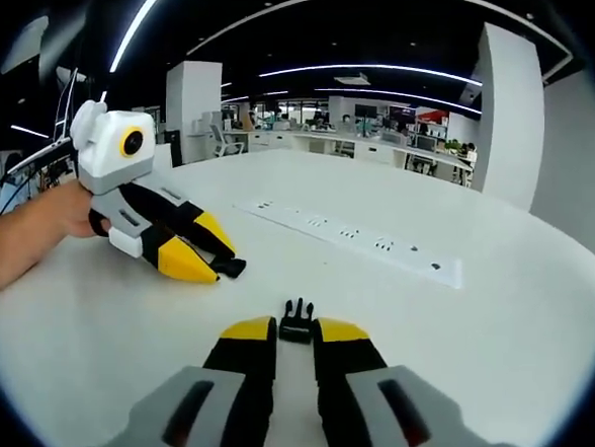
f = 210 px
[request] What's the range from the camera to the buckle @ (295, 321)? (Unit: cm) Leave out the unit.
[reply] 12.9
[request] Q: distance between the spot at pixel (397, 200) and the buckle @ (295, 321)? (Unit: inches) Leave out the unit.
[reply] 12.7
